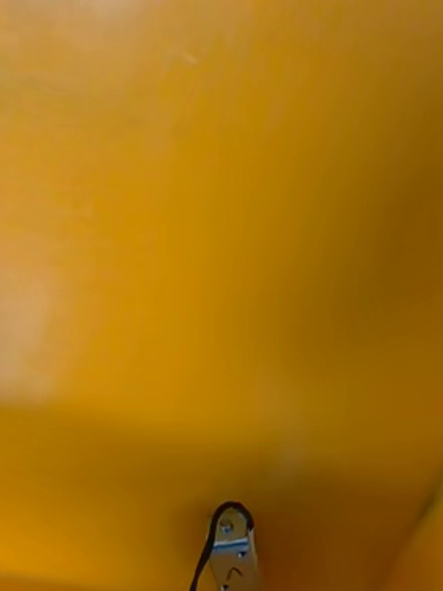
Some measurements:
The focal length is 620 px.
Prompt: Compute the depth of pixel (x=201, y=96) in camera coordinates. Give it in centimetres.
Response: 10.8 centimetres

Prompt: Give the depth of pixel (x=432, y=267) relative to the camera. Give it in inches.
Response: 4.8 inches

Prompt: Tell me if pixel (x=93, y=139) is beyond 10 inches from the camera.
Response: no

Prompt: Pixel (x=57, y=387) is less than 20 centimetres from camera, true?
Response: yes

